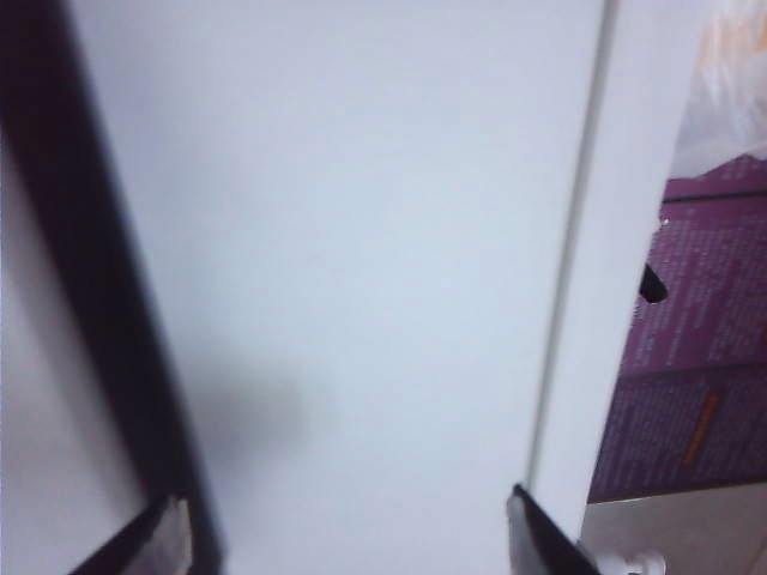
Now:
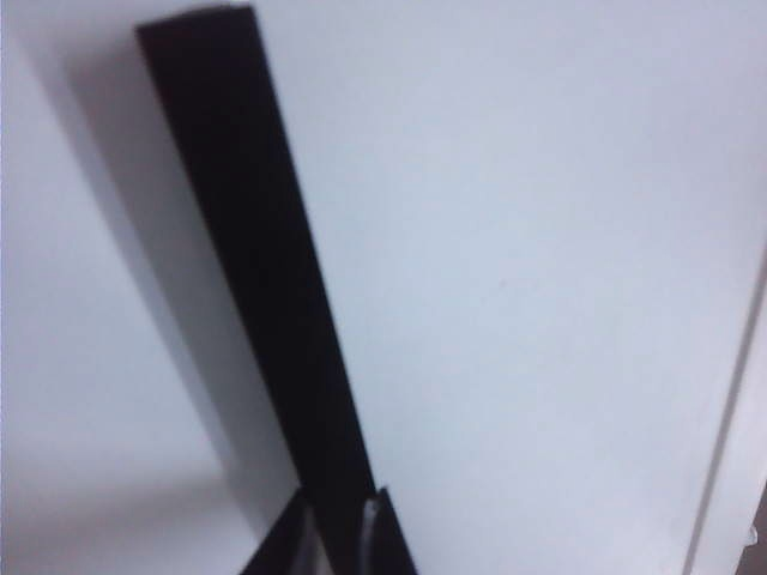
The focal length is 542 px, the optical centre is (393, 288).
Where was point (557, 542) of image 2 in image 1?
[410, 521]
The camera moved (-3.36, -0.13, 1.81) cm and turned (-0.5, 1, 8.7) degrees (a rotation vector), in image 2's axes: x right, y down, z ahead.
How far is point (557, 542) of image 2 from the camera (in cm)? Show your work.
In image 1: (410, 521)
Lens distortion: small
Without the rotation = (410, 521) rotated by (0.5, -1, -8.7) degrees = (435, 511)
Parallax in x = 435 − 557 = -122 px
Pixels from centre = 435 − 393 = 42 px
Depth = (focal length × move right − pixels from centre × move ahead) ÷ parallax = (542 × (-3.36) − 42 × 1.81) ÷ (-122) = (-1821.12 − 76.02) ÷ (-122) = -1897.14 ÷ (-122) = 15.6 cm
